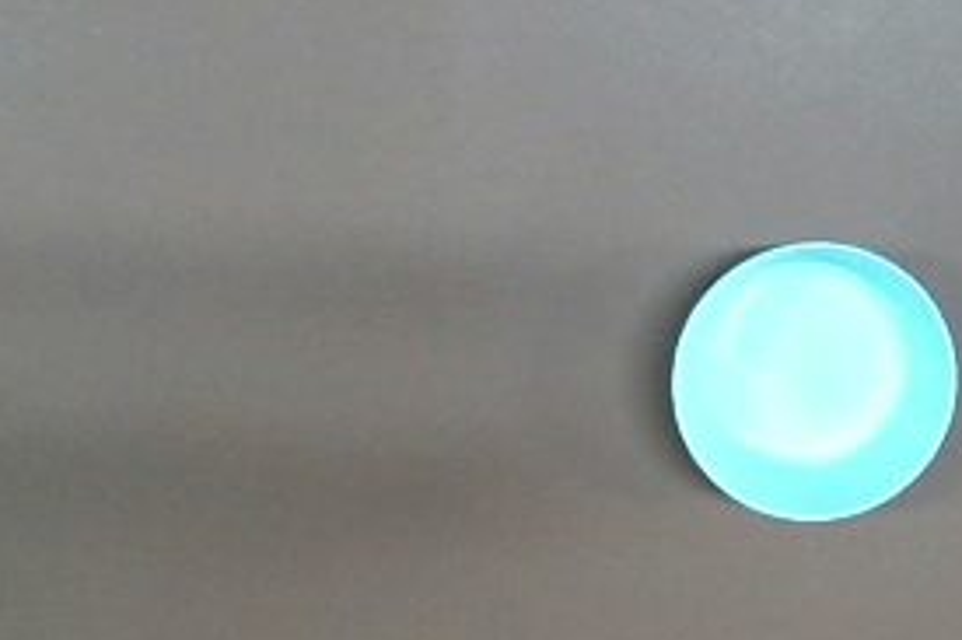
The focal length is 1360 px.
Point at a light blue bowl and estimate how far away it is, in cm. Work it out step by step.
Pixel: (816, 372)
Edge pixels: (673, 381), (956, 381)
Apparent size = 956 - 673 = 283 px
Physical size: about 12.1 cm
Depth = focal length * physical size / apparent size = 1360 * 12.1 / 283 = 58.1 cm
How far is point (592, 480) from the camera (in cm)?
61.5
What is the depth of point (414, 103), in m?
0.587
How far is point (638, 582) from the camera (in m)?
0.623
